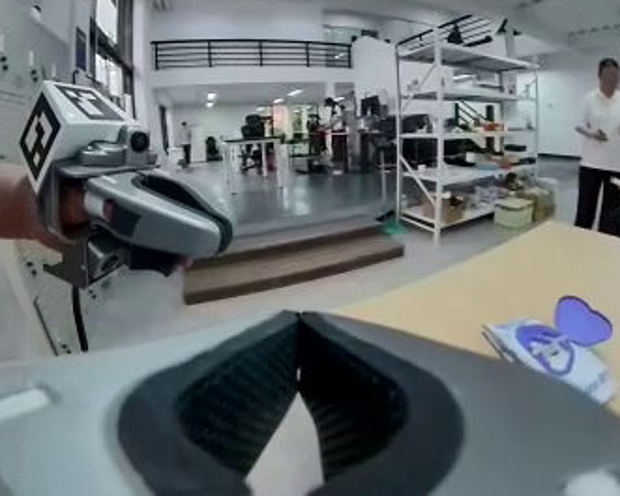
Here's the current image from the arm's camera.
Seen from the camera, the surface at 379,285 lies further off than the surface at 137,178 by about 6.5 feet.
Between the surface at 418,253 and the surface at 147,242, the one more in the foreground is the surface at 147,242.
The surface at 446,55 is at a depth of 7.5 feet.
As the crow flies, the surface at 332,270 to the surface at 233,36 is 14.9 feet.
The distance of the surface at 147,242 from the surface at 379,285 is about 7.0 feet.
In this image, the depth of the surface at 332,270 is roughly 7.7 feet.
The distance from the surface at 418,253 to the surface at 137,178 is 8.7 feet.
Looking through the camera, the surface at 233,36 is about 13.0 feet away.
